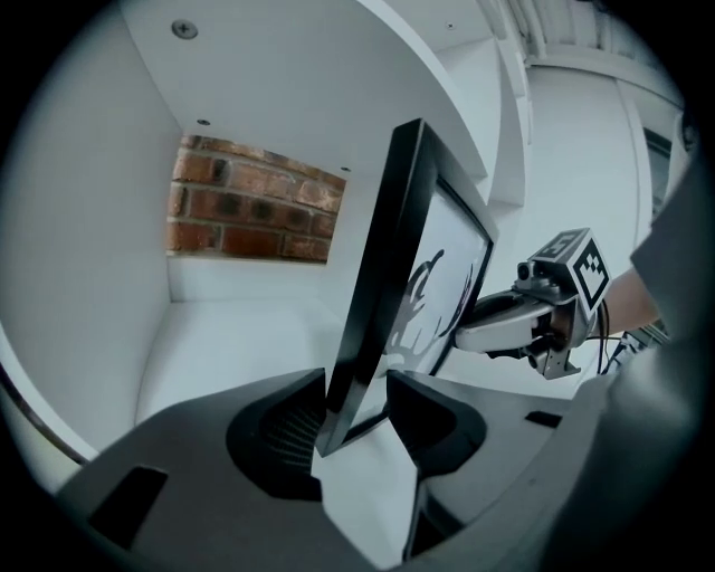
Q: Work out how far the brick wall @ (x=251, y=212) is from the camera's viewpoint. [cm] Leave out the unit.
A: 27.2
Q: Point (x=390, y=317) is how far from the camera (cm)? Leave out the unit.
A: 7.4
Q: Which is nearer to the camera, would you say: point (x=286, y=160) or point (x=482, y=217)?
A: point (x=482, y=217)
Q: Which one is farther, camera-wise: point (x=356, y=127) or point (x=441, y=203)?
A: point (x=356, y=127)
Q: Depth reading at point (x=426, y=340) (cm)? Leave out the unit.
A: 11.4
